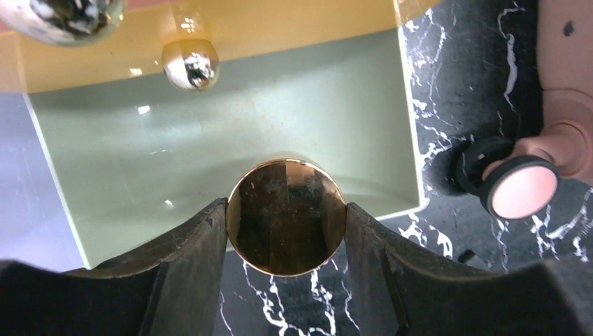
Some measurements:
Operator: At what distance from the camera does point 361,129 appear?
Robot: 24.8 centimetres
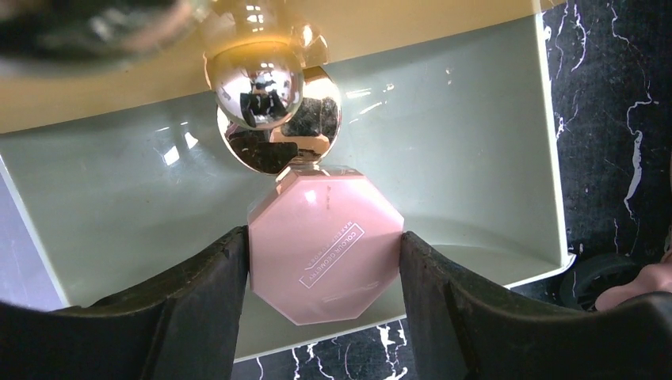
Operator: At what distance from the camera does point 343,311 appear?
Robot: 13.4 centimetres
